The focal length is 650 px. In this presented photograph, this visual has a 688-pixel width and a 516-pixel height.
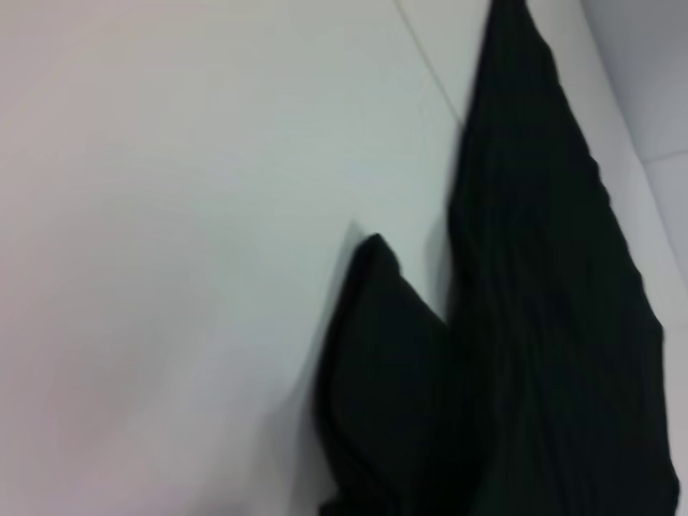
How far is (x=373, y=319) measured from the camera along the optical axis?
260 mm

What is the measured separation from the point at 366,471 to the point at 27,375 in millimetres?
129

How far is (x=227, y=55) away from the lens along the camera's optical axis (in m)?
0.223

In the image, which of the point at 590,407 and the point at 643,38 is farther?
the point at 643,38

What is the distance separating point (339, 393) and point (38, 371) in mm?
112

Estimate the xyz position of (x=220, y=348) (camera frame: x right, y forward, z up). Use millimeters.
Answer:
(-33, 190, -25)

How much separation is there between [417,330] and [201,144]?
135 mm

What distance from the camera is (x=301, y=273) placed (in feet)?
0.757

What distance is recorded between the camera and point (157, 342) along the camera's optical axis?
0.171 m

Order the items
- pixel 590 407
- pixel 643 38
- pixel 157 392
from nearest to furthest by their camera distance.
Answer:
pixel 157 392, pixel 590 407, pixel 643 38

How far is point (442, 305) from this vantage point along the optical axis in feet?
1.064

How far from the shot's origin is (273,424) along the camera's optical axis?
202 mm

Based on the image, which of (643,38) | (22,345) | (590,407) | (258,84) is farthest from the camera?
(643,38)

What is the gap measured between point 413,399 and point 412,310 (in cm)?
3.9

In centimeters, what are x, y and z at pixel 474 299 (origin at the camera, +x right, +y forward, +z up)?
(6.9, 32.9, -1.9)

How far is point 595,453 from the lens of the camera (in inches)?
19.04

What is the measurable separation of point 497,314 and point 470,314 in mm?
62

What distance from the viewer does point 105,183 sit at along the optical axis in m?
0.169

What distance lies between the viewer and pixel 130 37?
18.7cm

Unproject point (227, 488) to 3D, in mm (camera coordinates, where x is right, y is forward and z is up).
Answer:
(-30, 180, -62)

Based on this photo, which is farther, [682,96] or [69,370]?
[682,96]

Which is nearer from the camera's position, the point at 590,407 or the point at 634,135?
the point at 590,407

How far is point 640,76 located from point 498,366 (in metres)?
0.750
